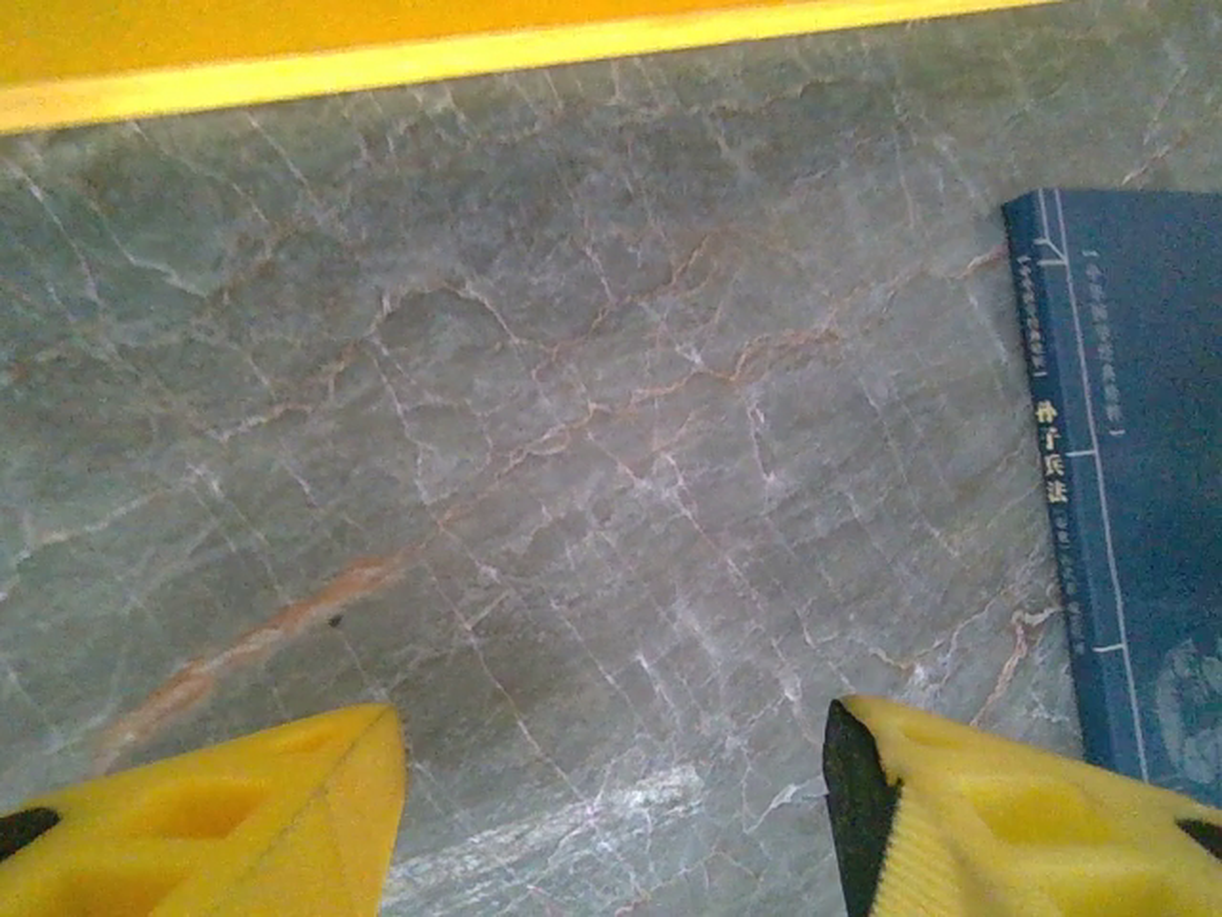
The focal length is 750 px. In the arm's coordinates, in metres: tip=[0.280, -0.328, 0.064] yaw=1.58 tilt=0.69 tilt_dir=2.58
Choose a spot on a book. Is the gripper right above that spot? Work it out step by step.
Book: pixel (1117, 268)
Where the gripper would land: (504, 676)
Offset right in the image ≈ 0.164 m
Offset up in the image ≈ 0.095 m
Image right, in the arm's axes = (cos(yaw), sin(yaw)) = (cos(1.58), sin(1.58)) = (-0.009, 1.000)
Image up, in the arm's axes = (-sin(yaw), cos(yaw)) = (-1.000, -0.009)
Move = offset right · image right + offset up · image up = 0.164 · (-0.009, 1.000) + 0.095 · (-1.000, -0.009) = (-0.096, 0.163) m
New position = tip + move = (0.280, -0.328) + (-0.096, 0.163) = (0.184, -0.165) m
Distance to move = √((-0.096)² + 0.163²) = 0.189 m
Lined up (within 0.02 m)? 0.189 ≥ 0.02, so no
